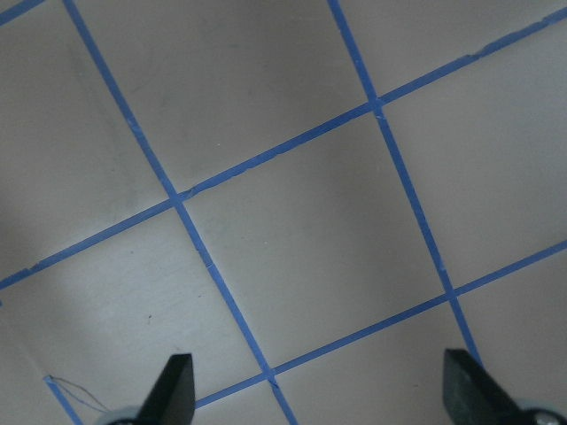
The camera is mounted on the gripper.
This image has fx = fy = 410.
Estimate depth: the point at column 359, row 411.
Options: 21 inches | 11 inches
-> 21 inches
Please tell me the depth of the point at column 265, row 48 as seen from the camera.
Options: 24 inches | 17 inches
-> 17 inches
Need depth of the point at column 228, row 184 from the camera.
Options: 18 inches | 11 inches
-> 18 inches
